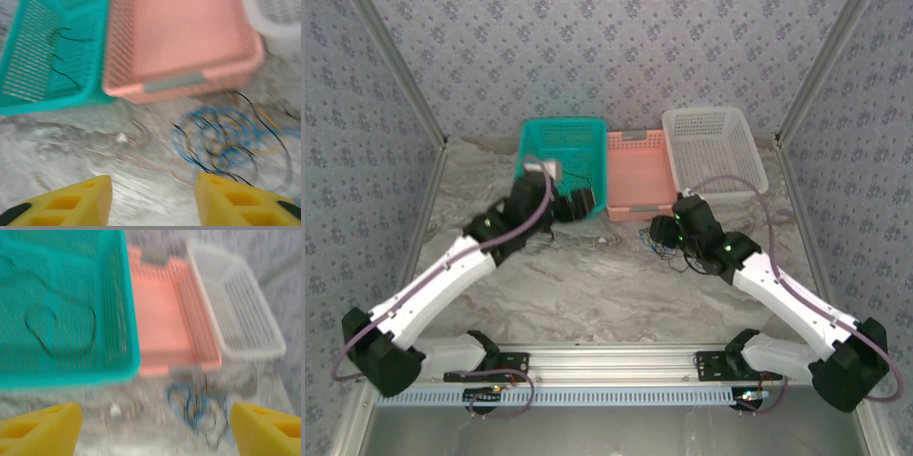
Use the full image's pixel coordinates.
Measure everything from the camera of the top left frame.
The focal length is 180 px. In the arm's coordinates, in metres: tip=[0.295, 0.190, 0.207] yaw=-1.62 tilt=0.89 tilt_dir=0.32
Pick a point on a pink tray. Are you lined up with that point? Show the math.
Pink tray: pixel (225, 71)
Spot straight below the gripper: (208, 182)
Error right in the image ~ 0.046 m
Error up in the image ~ 0.117 m
Image right, in the arm's axes = (cos(yaw), sin(yaw)) = (cos(-1.62), sin(-1.62)) = (-0.049, -0.999)
Image up, in the arm's axes = (-sin(yaw), cos(yaw)) = (0.999, -0.049)
Move = error right * image right + error up * image up = 0.046 * (-0.049, -0.999) + 0.117 * (0.999, -0.049) = (0.115, -0.052) m
Goal = tip + move = (0.295, 0.190) + (0.115, -0.052) = (0.410, 0.138) m
Distance to move = sqrt(0.115**2 + (-0.052)**2) = 0.126 m
Lined up (within 0.02 m)? 0.126 >= 0.02, so no
